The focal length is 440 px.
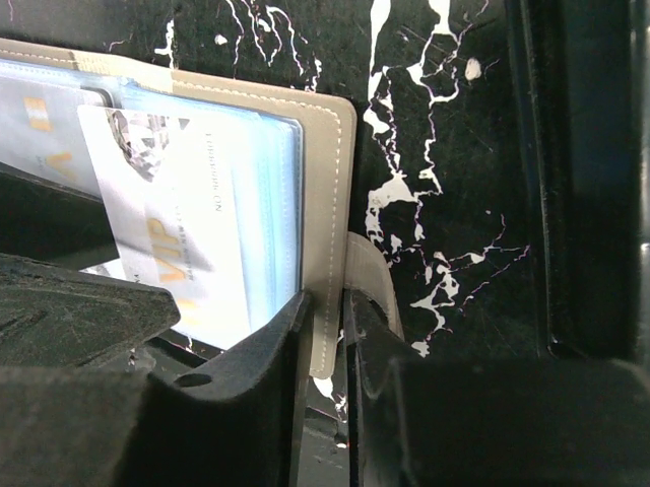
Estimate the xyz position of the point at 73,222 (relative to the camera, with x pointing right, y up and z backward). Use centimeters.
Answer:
(-8.9, 0.7, -16.1)

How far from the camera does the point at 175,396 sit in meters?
0.040

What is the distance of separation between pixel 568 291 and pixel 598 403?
58 millimetres

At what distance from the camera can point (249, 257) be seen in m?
0.147

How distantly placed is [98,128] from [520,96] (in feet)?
0.426

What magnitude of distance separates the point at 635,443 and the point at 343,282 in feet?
0.387

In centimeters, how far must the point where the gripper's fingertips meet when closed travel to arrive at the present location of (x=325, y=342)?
2.0

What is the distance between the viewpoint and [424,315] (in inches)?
5.62

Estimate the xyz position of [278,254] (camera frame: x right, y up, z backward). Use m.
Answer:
(-0.015, -0.003, -0.143)

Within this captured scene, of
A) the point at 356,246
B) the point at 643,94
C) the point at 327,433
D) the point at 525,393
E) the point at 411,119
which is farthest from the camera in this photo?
the point at 327,433

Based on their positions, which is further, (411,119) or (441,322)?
(441,322)

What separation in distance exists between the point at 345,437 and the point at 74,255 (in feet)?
0.439

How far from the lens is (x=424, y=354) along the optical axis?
150 millimetres

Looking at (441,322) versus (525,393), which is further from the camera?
(441,322)

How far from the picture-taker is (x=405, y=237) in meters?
0.133

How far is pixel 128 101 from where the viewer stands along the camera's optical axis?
0.460ft

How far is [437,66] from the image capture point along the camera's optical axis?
0.108m

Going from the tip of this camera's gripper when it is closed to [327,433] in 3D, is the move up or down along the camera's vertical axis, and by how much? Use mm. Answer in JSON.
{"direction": "down", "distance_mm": 67}

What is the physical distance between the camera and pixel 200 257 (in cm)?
15.5

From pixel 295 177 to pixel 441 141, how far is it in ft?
0.140

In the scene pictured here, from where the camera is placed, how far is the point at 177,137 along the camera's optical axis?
135mm

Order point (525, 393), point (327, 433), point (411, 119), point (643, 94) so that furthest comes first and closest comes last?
point (327, 433), point (411, 119), point (643, 94), point (525, 393)

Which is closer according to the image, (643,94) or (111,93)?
(643,94)

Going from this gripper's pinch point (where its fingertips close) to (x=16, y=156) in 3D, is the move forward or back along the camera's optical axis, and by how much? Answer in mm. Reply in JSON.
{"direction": "forward", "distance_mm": 25}

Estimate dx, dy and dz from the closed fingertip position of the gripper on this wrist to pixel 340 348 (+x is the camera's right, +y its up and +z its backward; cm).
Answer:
(0.6, -2.0, -1.5)

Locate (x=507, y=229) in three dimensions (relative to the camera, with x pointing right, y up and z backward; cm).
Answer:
(5.0, 0.4, -11.8)

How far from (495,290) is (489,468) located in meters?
0.108
